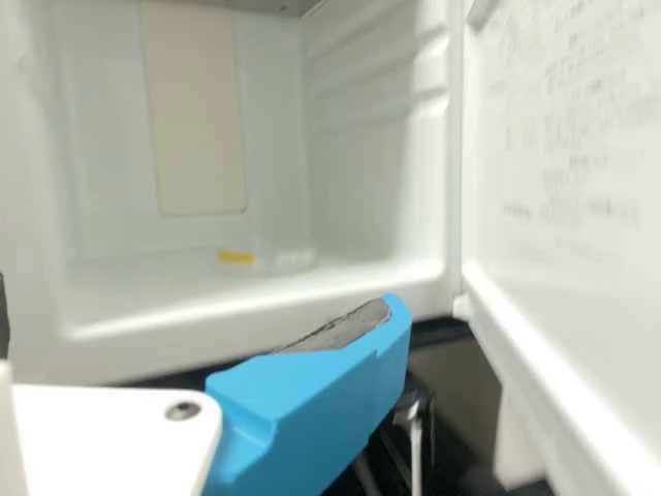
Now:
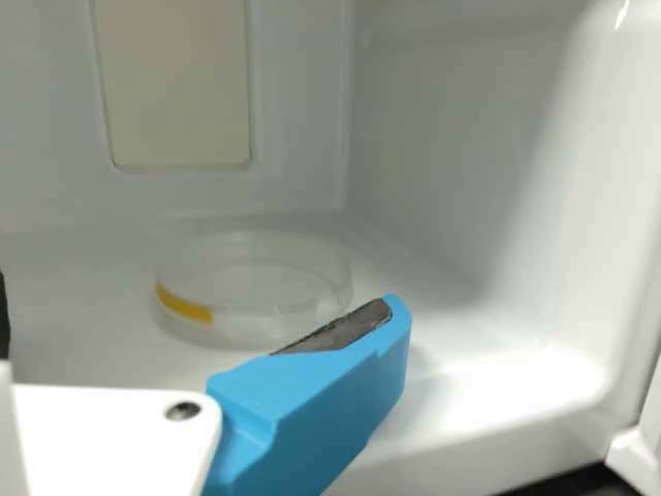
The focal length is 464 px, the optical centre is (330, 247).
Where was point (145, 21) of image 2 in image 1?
[179, 119]
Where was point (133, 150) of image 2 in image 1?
[171, 197]
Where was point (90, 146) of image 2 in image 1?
[144, 196]
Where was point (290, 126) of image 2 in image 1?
[271, 177]
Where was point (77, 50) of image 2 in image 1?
[138, 137]
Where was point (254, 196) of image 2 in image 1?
[249, 224]
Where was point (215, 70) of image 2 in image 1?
[222, 146]
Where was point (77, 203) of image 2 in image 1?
[135, 233]
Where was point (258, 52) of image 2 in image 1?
[249, 133]
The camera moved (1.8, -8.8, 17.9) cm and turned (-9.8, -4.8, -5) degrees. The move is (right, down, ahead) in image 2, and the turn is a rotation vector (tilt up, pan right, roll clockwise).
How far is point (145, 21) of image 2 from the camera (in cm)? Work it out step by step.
Match in image 1: (179, 119)
Lens distortion: small
Corrected for the turn = (179, 119) rotated by (9.8, 4.8, 5) degrees = (228, 21)
Disparity in x = 228 - 145 = 83 px
Pixels from centre = 228 - 330 = -102 px
Depth = (focal length * move right - pixels from centre * move ahead) / disparity = (464 * 1.8 - (-102) * 17.9) / 83 = (835.2 - (-1825.8)) / 83 = 2661 / 83 = 32.1 cm
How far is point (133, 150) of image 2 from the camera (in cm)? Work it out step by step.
Match in image 1: (171, 197)
Lens distortion: small
Corrected for the turn = (171, 197) rotated by (9.8, 4.8, 5) degrees = (217, 104)
Disparity in x = 217 - 133 = 84 px
Pixels from centre = 217 - 330 = -113 px
Depth = (focal length * move right - pixels from centre * move ahead) / disparity = (464 * 1.8 - (-113) * 17.9) / 84 = (835.2 - (-2022.7)) / 84 = 2857.9 / 84 = 34.0 cm
